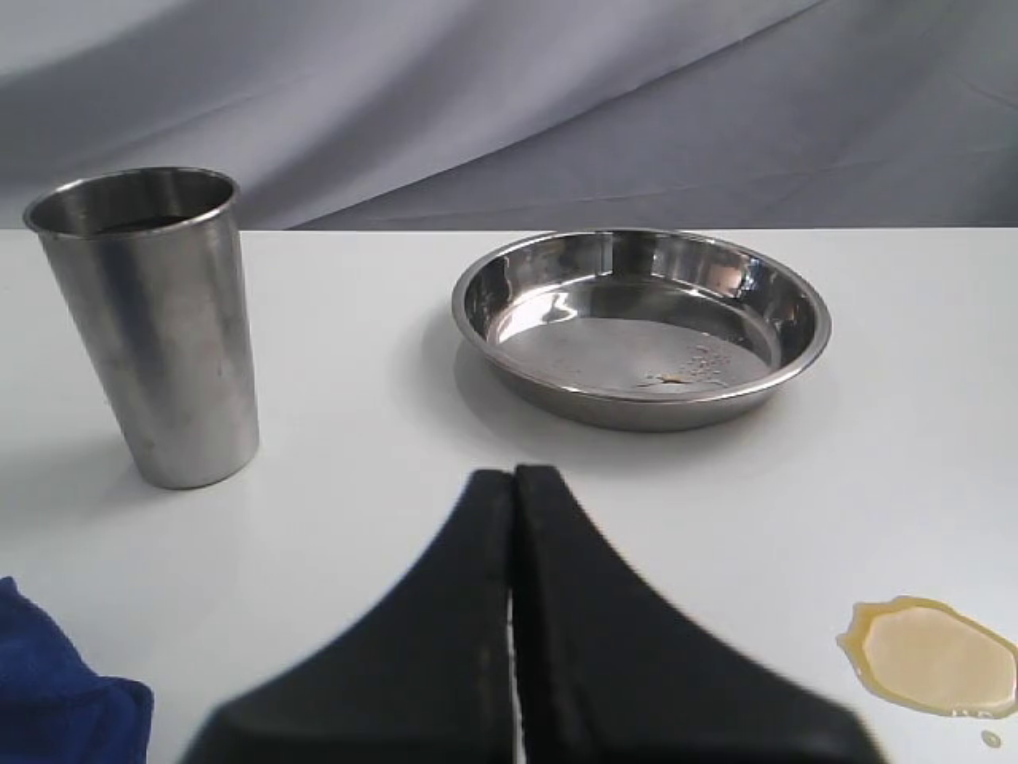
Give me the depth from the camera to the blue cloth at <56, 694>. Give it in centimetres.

roughly 26.5 cm

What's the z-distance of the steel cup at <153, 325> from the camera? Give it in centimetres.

roughly 33.5 cm

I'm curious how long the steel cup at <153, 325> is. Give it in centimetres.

roughly 15.5 cm

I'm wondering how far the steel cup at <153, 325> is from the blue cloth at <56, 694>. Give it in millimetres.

roughly 144 mm

